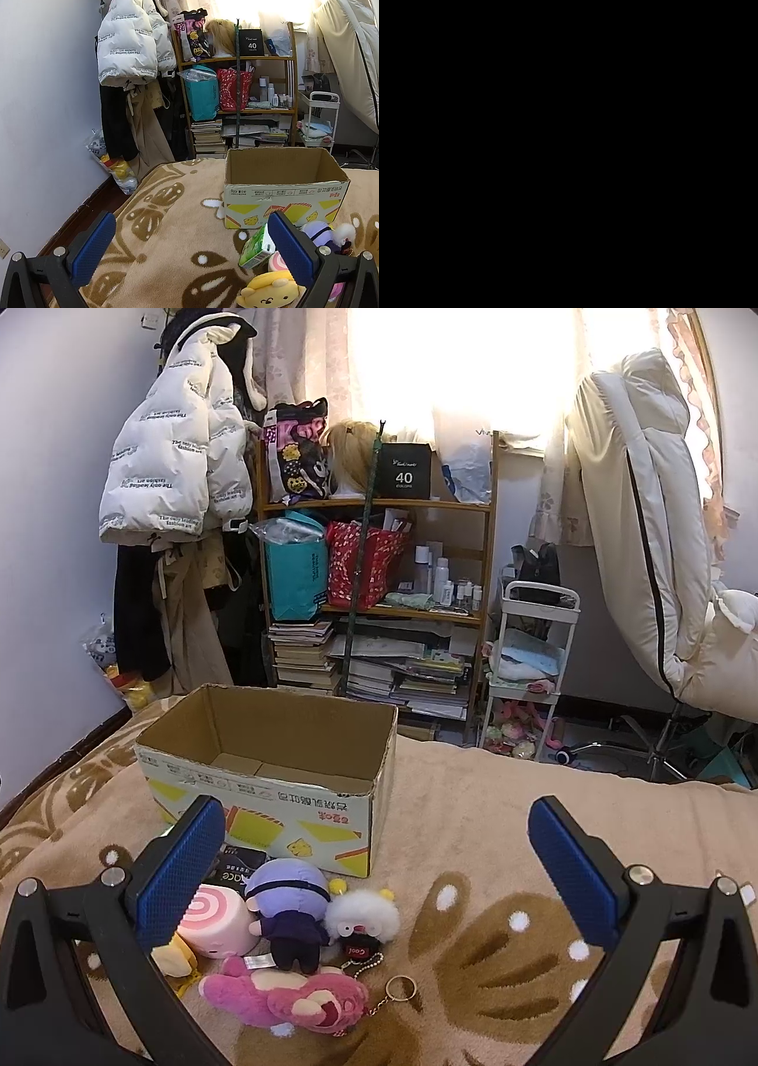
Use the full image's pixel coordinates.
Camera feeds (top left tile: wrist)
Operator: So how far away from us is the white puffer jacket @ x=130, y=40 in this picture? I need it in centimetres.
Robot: 65.5 centimetres, roughly.
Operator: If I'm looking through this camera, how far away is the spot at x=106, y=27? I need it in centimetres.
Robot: The camera is 62.3 centimetres from the spot at x=106, y=27.
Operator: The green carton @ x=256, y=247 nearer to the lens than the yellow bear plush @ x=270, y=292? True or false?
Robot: false
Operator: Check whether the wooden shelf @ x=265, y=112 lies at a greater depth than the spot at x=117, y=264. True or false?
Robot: true
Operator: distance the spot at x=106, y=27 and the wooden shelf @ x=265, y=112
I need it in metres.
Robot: Roughly 0.986 metres in a straight line.
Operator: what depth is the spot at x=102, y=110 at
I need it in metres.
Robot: 0.950 metres or so.
